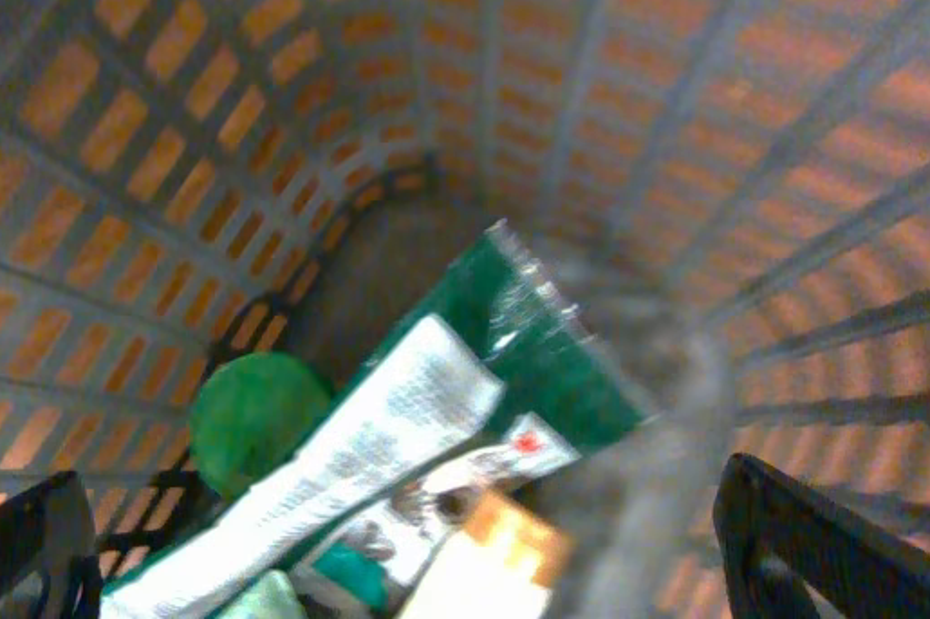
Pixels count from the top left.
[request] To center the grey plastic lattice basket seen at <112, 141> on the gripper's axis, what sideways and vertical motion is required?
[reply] 8.6 cm to the left, then 3.5 cm up
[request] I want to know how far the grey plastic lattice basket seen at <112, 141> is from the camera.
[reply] 18.3 cm
